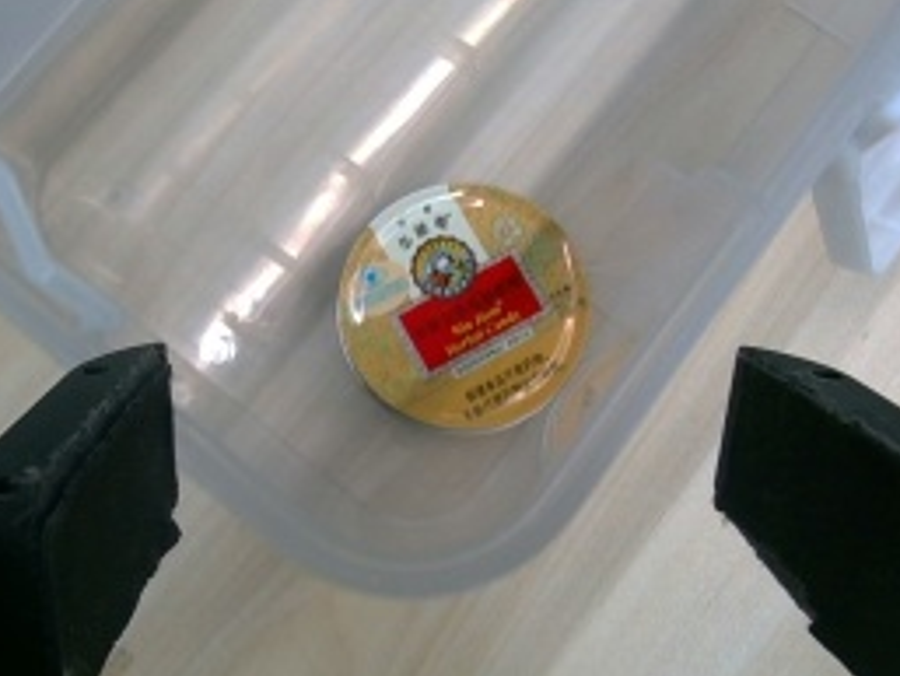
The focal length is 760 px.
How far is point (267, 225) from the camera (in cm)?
24.3
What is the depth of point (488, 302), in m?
0.210
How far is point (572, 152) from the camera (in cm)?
24.3
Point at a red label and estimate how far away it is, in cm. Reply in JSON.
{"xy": [464, 306], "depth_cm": 21.1}
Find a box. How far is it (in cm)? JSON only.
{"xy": [621, 152], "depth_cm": 24.3}
